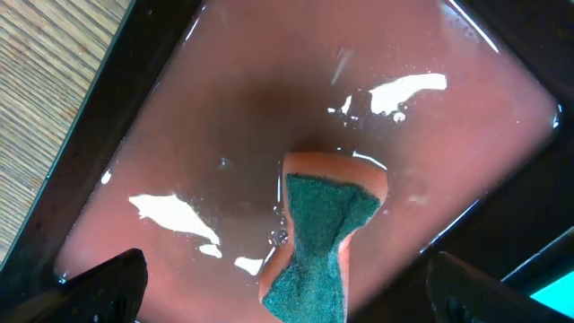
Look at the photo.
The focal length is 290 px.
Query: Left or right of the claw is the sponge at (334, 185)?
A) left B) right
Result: B
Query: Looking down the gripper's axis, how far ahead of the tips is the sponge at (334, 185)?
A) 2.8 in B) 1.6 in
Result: B
